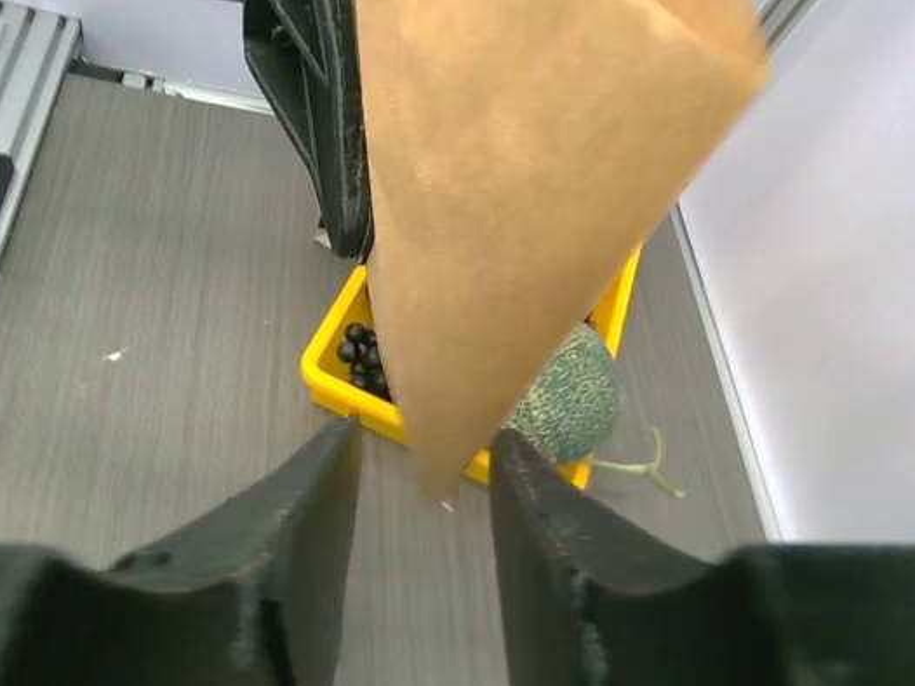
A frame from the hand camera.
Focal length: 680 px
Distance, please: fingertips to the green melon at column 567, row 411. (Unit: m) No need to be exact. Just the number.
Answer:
0.35
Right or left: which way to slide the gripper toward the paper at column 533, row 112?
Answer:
right
